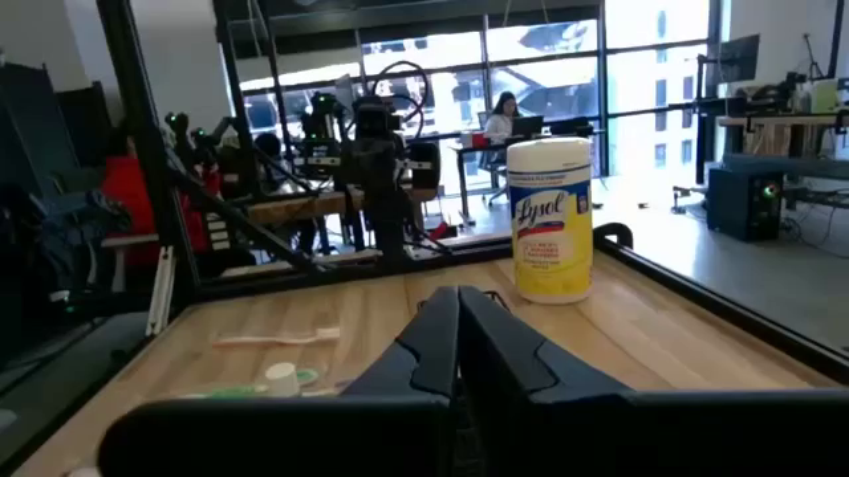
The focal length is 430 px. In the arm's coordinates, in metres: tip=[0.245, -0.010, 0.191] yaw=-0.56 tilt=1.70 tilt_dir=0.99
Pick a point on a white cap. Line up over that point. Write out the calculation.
White cap: at (281, 375)
Spot straight below the gripper: below the image
Offset right in the image ≈ -0.182 m
Offset up in the image ≈ 0.300 m
Image right, in the arm's axes = (cos(yaw), sin(yaw)) = (cos(-0.56), sin(-0.56)) = (0.847, -0.531)
Image up, in the arm's axes = (-sin(yaw), cos(yaw)) = (0.531, 0.847)
Move = offset right · image right + offset up · image up = -0.182 · (0.847, -0.531) + 0.300 · (0.531, 0.847) = (0.005, 0.351) m
New position = tip + move = (0.245, -0.010) + (0.005, 0.351) = (0.250, 0.341) m
Distance to move = √(0.005² + 0.351²) = 0.351 m
Lined up already (within 0.02 m)? 0.351 ≥ 0.02, so no
